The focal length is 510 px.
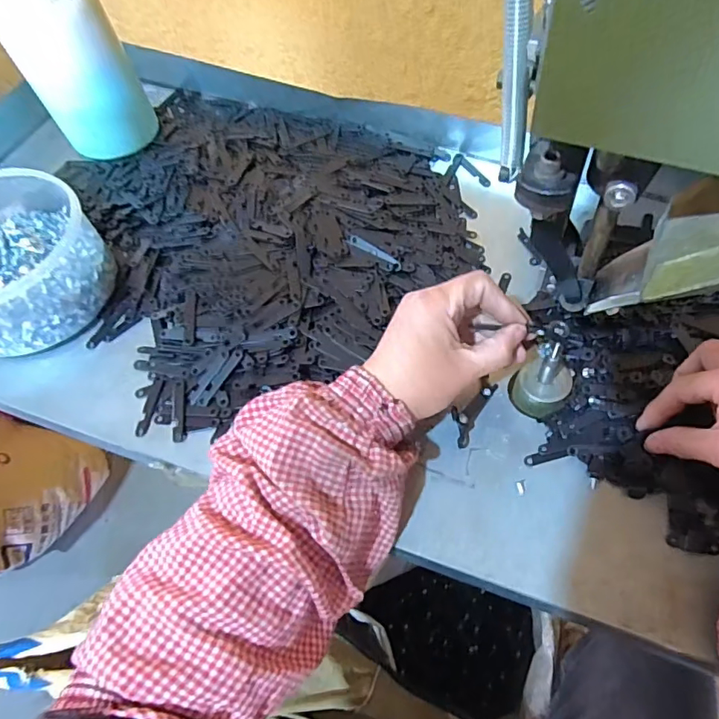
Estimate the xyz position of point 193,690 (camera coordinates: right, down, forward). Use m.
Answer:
(-0.082, 0.170, 0.262)

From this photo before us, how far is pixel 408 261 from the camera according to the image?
1.497 ft

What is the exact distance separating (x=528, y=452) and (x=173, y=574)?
0.797ft

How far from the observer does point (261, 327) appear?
42.6cm

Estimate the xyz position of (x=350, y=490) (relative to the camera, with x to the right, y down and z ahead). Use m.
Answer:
(-0.003, 0.081, 0.310)

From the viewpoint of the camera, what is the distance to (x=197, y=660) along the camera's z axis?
27.0cm

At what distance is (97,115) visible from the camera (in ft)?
1.85

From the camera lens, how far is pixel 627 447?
0.34 meters

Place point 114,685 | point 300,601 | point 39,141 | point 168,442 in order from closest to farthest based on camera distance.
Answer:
point 114,685, point 300,601, point 168,442, point 39,141

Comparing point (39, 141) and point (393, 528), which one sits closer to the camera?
point (393, 528)

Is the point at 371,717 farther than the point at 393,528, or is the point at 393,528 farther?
the point at 371,717

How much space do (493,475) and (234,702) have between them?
210 millimetres

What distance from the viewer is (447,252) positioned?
1.530ft

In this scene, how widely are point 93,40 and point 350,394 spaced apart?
1.397ft

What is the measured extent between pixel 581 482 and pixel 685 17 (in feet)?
0.92

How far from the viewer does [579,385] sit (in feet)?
1.23

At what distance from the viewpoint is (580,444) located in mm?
354

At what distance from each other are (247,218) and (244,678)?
0.37m

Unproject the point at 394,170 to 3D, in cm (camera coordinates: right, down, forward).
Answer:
(4.0, -18.3, 52.5)

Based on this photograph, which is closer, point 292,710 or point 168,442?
point 168,442

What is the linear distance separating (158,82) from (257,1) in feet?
2.87

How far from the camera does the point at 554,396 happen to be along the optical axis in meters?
0.37

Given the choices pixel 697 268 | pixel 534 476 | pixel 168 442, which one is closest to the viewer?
pixel 697 268
